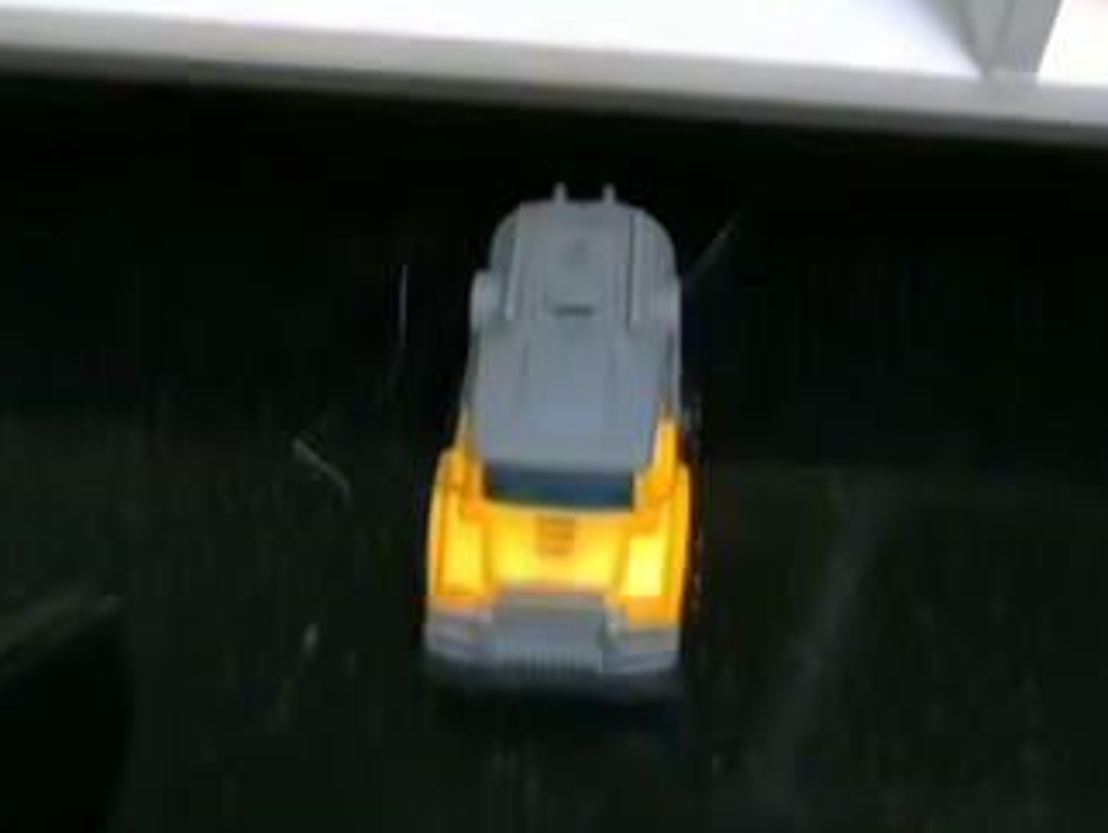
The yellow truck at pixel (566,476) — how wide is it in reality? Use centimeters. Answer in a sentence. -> The span of the yellow truck at pixel (566,476) from edge to edge is 5.0 cm.
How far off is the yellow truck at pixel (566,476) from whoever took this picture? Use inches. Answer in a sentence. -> The camera sees the yellow truck at pixel (566,476) at a depth of 9.1 in.
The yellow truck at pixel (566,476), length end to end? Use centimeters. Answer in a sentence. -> The maximum extent of the yellow truck at pixel (566,476) is roughly 11.3 cm.
